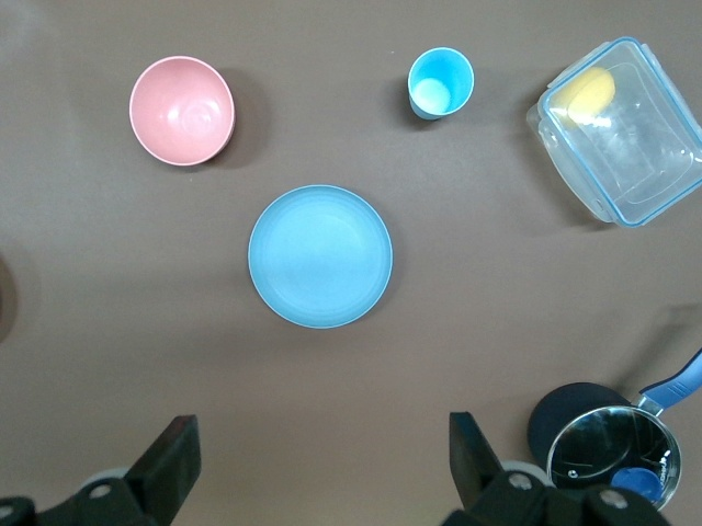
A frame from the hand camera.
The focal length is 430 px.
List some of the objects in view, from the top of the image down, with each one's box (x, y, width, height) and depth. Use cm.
- clear plastic food container: [528, 37, 174, 190]; 52.8 cm
- blue cup: [408, 47, 66, 74]; 55.3 cm
- pink bowl: [129, 56, 106, 109]; 57.8 cm
- yellow object: [551, 67, 64, 59]; 52.0 cm
- blue plate: [249, 185, 144, 144]; 60.7 cm

